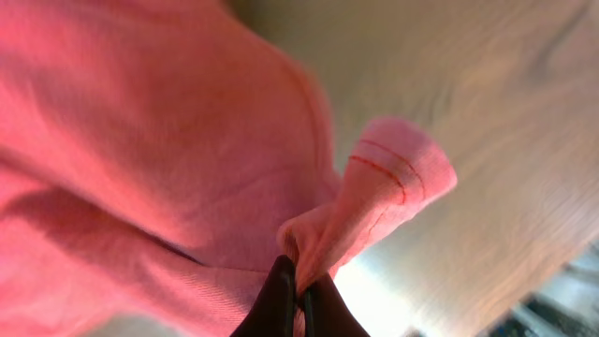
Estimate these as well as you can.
the spot at pixel [522, 238] to the spot at pixel [211, 16] dist (cm) = 40.1
nearer of the spot at pixel [211, 16] and the spot at pixel [522, 238] = spot at pixel [211, 16]
nearest pick (the spot at pixel [389, 300], the spot at pixel [327, 303]) = spot at pixel [327, 303]
sensor-to-spot at pixel [363, 261] distance (cm) = 31.3
the spot at pixel [556, 300] depth (cm) = 154.7
the spot at pixel [397, 319] camera depth (cm) = 34.0
distance from the spot at pixel [397, 319] to the spot at pixel [389, 300] (cm) = 3.0
